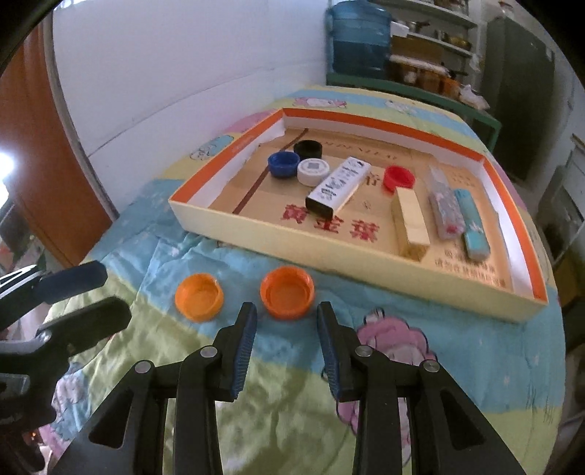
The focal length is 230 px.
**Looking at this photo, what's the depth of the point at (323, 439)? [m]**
0.082

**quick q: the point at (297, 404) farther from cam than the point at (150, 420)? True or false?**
True

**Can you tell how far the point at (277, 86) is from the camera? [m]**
0.443

